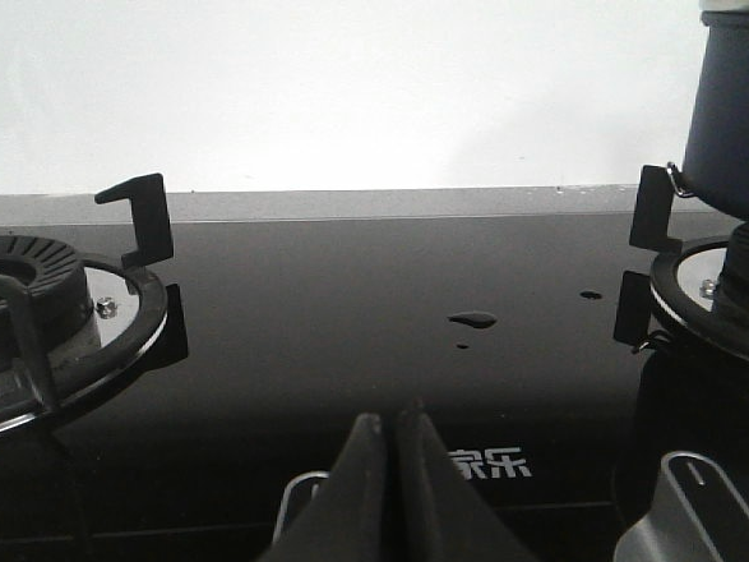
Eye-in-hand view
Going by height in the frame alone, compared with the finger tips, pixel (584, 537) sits lower.
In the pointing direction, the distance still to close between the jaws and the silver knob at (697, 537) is 0.02 metres.
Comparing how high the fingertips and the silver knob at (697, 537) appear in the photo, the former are higher.
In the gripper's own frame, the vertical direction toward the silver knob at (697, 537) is down.
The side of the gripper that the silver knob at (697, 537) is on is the right.
